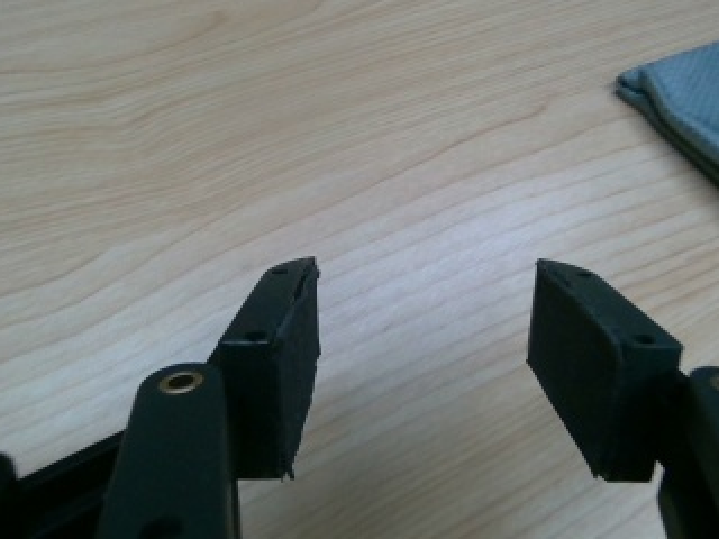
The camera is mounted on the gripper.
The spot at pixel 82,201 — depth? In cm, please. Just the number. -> 15
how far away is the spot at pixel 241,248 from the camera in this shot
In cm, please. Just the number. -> 14
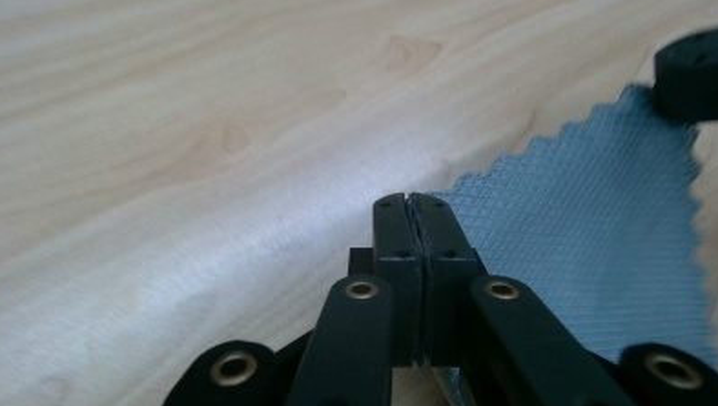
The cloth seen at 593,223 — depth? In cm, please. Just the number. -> 15
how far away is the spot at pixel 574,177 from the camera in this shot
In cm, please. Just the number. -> 14
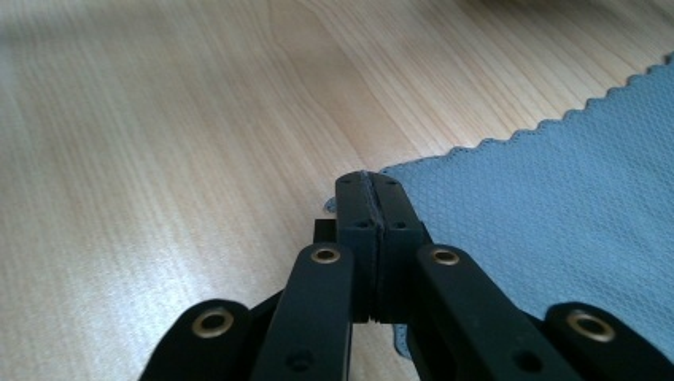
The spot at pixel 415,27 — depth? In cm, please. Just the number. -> 15
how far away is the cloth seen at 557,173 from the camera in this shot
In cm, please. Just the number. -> 13
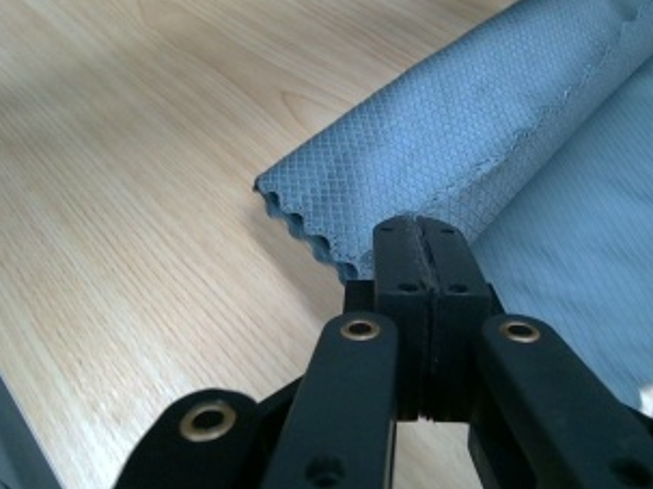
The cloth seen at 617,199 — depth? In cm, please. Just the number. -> 16
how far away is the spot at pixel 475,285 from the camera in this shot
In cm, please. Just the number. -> 8
